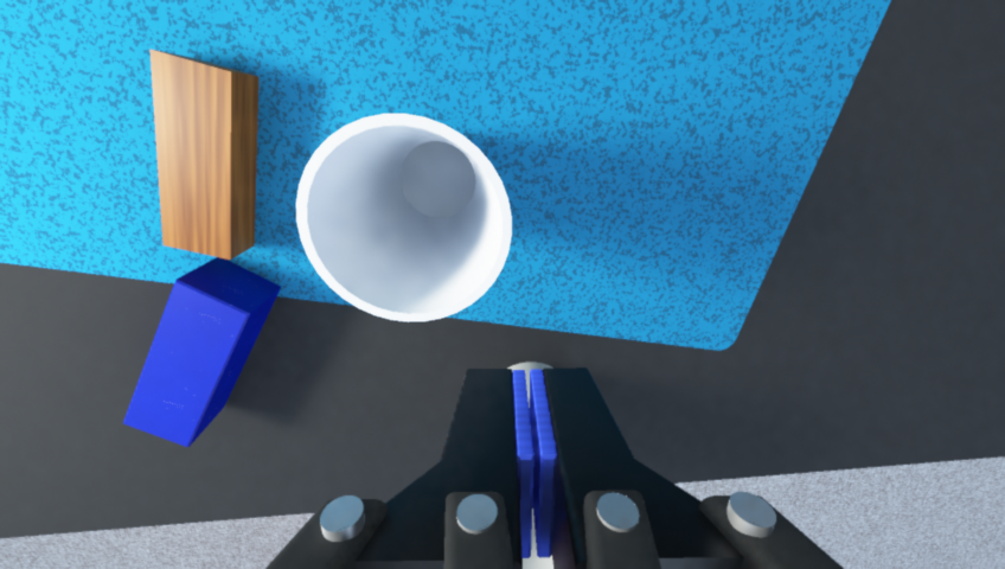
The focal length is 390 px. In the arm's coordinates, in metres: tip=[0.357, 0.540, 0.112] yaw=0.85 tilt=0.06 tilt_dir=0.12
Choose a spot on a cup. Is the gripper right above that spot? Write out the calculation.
Cup: at (403, 217)
Where the gripper would land: (497, 219)
Error right in the image ~ -0.050 m
Error up in the image ~ 0.008 m
Image right, in the arm's axes = (cos(yaw), sin(yaw)) = (cos(0.85), sin(0.85)) = (0.660, 0.751)
Image up, in the arm's axes = (-sin(yaw), cos(yaw)) = (-0.751, 0.660)
Move = error right * image right + error up * image up = -0.050 * (0.660, 0.751) + 0.008 * (-0.751, 0.660) = (-0.039, -0.032) m
Goal = tip + move = (0.357, 0.540) + (-0.039, -0.032) = (0.318, 0.508) m
Distance to move = sqrt((-0.039)**2 + (-0.032)**2) = 0.050 m
Lined up (within 0.02 m)? 0.050 >= 0.02, so no
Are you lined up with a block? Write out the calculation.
Block: at (205, 154)
Where the gripper would land: (497, 219)
Error right in the image ~ -0.138 m
Error up in the image ~ 0.039 m
Image right, in the arm's axes = (cos(yaw), sin(yaw)) = (cos(0.85), sin(0.85)) = (0.660, 0.751)
Image up, in the arm's axes = (-sin(yaw), cos(yaw)) = (-0.751, 0.660)
Move = error right * image right + error up * image up = -0.138 * (0.660, 0.751) + 0.039 * (-0.751, 0.660) = (-0.120, -0.078) m
Goal = tip + move = (0.357, 0.540) + (-0.120, -0.078) = (0.237, 0.462) m
Distance to move = sqrt((-0.120)**2 + (-0.078)**2) = 0.143 m
Lined up (within 0.02 m)? 0.143 >= 0.02, so no
